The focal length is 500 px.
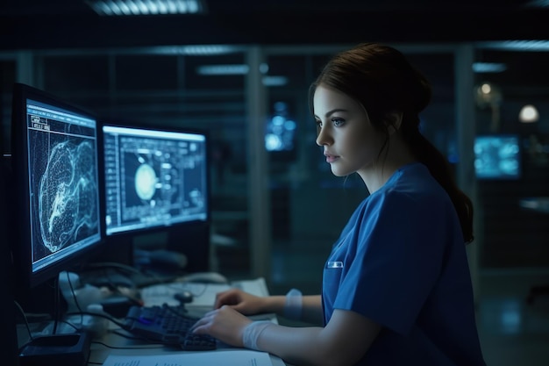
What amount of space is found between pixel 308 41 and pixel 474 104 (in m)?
1.63

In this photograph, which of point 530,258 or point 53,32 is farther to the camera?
point 530,258

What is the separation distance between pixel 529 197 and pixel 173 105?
469cm

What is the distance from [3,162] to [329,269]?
66cm

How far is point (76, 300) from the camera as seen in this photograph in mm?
1377

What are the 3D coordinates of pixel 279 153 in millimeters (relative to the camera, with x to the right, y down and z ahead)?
(57, -351, 5910)

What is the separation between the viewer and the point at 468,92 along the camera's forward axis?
4559mm

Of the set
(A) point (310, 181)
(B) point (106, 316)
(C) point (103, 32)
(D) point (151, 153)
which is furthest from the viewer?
(A) point (310, 181)

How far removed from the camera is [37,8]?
14.0 ft

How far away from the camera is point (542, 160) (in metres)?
6.25

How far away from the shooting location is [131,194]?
1664 millimetres

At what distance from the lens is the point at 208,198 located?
6.82ft

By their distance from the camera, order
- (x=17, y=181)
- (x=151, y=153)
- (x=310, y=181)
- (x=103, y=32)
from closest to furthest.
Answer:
(x=17, y=181)
(x=151, y=153)
(x=103, y=32)
(x=310, y=181)

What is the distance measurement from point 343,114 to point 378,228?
0.85ft

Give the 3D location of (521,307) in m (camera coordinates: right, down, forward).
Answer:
(2.20, 1.11, 4.47)

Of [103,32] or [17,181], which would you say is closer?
[17,181]

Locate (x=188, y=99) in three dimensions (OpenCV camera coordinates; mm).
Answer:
(-989, -954, 5746)

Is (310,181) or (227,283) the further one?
(310,181)

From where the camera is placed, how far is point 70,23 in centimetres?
438

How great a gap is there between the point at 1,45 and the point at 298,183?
11.0ft

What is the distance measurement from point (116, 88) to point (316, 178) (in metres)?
2.44

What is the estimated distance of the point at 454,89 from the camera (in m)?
4.71

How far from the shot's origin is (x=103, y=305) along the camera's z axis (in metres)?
1.44
